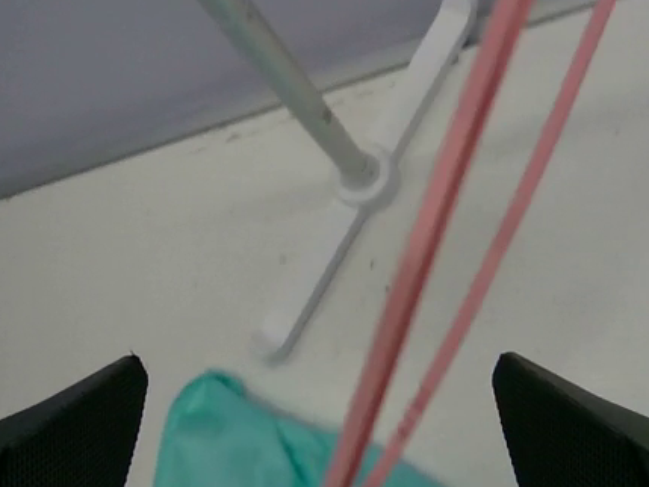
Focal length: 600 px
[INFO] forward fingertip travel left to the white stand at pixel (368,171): 32 cm.
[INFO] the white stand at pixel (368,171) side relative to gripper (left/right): Right.
